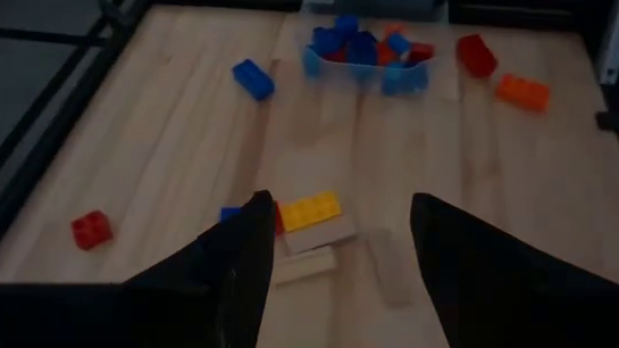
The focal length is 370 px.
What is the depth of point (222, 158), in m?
0.472
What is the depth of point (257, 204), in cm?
9.3
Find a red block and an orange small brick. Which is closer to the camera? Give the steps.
Red block: pixel (91, 225), depth ≈ 40.5 cm
Orange small brick: pixel (523, 92), depth ≈ 49.1 cm
Comparison: 40.5 < 49.1
Closer: red block
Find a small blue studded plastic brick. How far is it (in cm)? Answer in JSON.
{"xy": [256, 81], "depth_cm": 51.9}
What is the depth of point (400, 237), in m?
0.406
